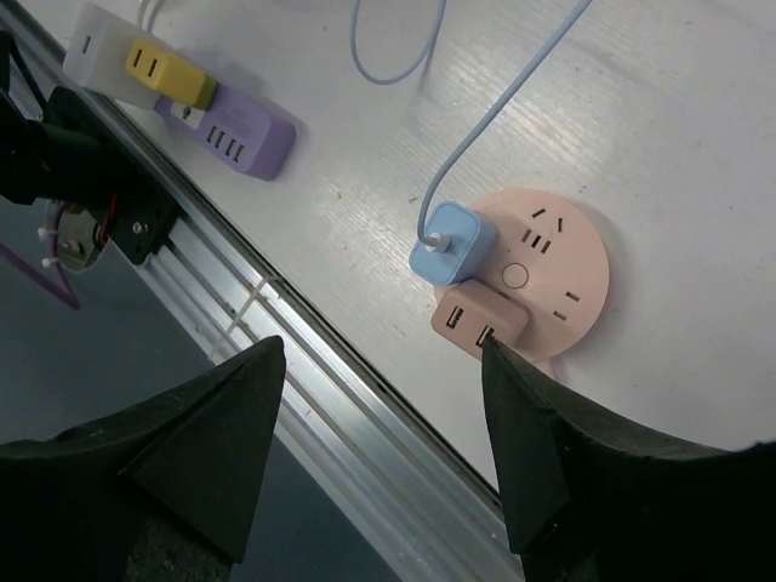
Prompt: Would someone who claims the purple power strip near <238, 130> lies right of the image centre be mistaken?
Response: yes

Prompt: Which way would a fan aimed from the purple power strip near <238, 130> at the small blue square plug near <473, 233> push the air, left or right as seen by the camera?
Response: right

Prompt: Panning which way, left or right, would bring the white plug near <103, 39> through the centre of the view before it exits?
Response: left

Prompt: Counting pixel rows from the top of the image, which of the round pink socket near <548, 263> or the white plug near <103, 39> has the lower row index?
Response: the white plug

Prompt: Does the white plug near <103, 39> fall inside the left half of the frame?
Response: yes

